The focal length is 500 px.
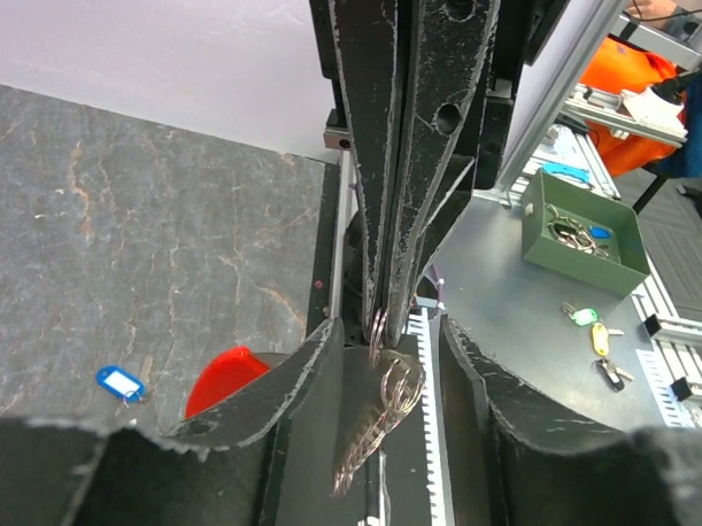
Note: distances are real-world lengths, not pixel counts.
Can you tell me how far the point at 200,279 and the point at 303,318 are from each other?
0.130 metres

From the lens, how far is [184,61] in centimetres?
75.3

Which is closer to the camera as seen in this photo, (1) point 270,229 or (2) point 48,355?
(2) point 48,355

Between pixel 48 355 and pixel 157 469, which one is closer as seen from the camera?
pixel 157 469

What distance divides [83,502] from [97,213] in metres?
0.669

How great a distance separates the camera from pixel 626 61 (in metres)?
1.313

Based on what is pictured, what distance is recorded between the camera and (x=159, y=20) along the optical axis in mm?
713

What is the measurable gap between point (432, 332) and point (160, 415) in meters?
0.327

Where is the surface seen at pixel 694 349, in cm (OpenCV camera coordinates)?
(54.6, 13.8, 73.8)

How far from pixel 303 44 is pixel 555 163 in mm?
582

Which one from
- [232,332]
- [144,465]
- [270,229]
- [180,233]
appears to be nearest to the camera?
[144,465]

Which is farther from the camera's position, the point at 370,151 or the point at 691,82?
the point at 691,82

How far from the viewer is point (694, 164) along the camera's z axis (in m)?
1.386

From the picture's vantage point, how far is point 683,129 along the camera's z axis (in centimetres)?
125.3

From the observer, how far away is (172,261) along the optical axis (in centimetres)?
61.3

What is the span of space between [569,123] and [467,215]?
537 mm

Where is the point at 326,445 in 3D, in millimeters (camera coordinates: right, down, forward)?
(-5, 40, 110)

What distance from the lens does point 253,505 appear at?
0.058 meters

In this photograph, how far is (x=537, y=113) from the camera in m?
0.788

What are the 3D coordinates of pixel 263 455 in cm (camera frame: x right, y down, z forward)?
(-1.1, 2.4, 6.2)

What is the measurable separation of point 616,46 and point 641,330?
0.981 meters

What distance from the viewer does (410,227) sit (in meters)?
0.166

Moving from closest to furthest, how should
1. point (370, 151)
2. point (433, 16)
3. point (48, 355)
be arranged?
1. point (433, 16)
2. point (370, 151)
3. point (48, 355)
